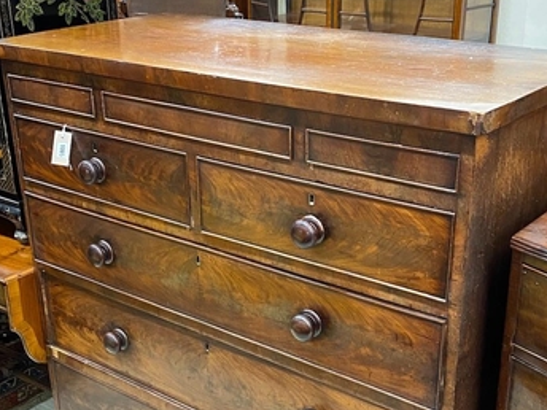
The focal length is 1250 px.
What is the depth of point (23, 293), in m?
3.305
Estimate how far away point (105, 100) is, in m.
2.675
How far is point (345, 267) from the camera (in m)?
2.423
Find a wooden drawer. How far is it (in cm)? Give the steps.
Location: (252, 302)
Endpoints: (29, 213), (439, 366)
Size in pixels = sqrt((439 - 29)**2 + (366 - 213)**2) = 438 px
Actual size ~ 91.2 cm
Depth = focal length * actual size / size in pixels = 1250 * 91.2 / 438 = 260.3 cm
